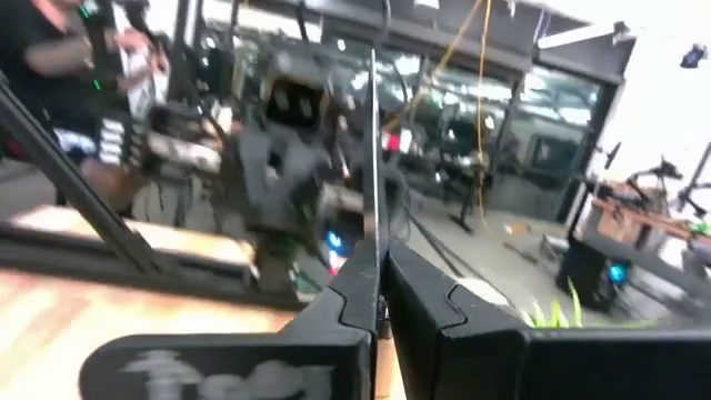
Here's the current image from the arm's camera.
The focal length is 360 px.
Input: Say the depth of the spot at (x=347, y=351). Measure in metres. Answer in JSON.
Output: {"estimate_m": 0.03}
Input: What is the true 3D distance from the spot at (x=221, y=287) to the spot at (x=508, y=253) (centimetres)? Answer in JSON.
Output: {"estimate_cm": 377}
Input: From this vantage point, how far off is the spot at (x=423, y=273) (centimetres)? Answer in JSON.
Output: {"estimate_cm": 8}
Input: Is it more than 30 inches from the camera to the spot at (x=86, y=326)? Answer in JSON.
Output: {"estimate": false}
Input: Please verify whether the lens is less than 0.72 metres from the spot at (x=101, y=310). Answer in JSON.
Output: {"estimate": true}
